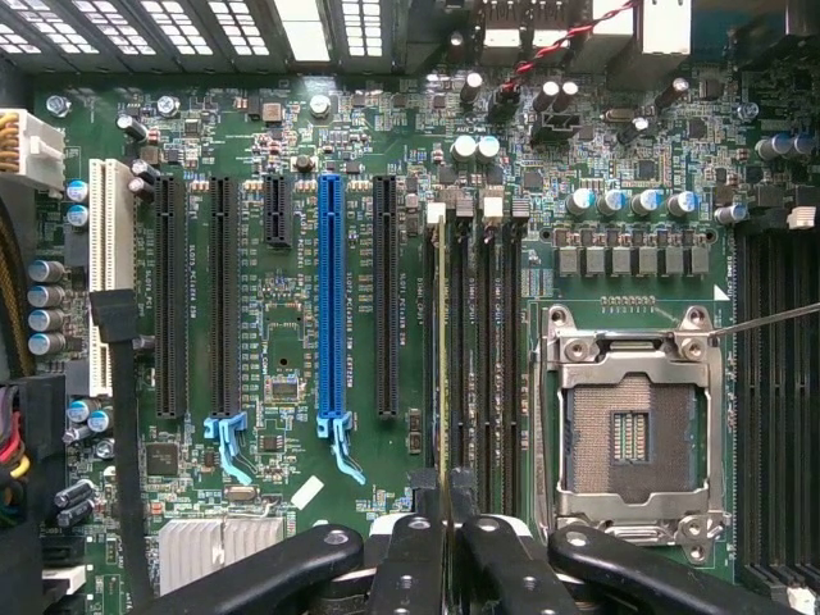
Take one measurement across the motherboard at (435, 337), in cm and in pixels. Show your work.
Physical size: about 26.0 cm
Edges: (30, 345), (709, 333)
Apparent size = sqrt((709 - 30)^2 + (345 - 333)^2) = 679 px
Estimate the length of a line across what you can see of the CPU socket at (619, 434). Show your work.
Physical size: about 7.2 cm
Edges: (546, 438), (723, 430)
Apparent size = sqrt((723 - 546)^2 + (438 - 430)^2) = 177 px
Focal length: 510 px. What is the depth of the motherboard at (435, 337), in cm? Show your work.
Depth = focal length * physical size / apparent size = 510 * 26.0 / 679 = 19.5 cm
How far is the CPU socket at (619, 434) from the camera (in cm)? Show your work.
Depth = focal length * physical size / apparent size = 510 * 7.2 / 177 = 20.7 cm
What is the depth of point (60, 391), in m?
0.190
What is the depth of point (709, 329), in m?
0.202
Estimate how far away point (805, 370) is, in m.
0.202
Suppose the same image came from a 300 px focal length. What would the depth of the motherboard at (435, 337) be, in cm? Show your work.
Depth = focal length * physical size / apparent size = 300 * 26.0 / 679 = 11.5 cm
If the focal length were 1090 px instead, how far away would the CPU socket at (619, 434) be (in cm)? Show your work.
Depth = focal length * physical size / apparent size = 1090 * 7.2 / 177 = 44.3 cm
